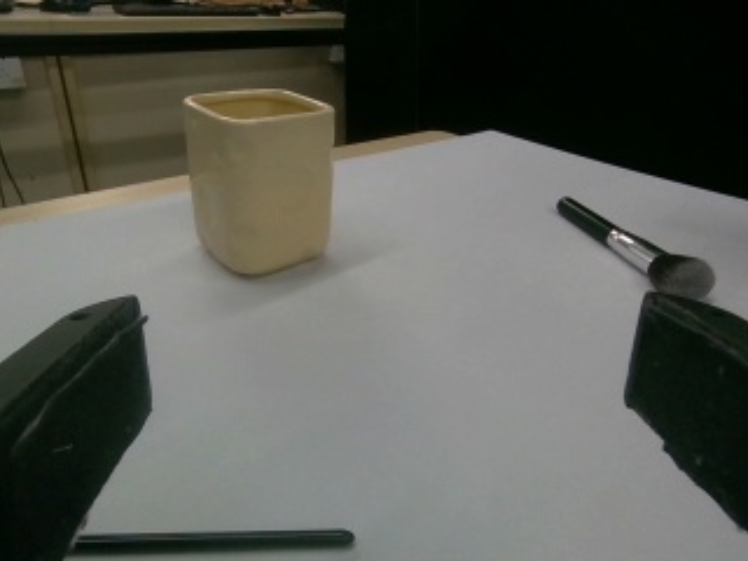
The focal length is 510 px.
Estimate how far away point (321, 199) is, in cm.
34.9
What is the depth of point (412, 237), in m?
0.418
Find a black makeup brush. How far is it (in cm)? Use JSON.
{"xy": [681, 274], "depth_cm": 34.2}
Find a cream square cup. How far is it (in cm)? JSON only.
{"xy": [258, 132], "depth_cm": 29.5}
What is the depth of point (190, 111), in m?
0.319
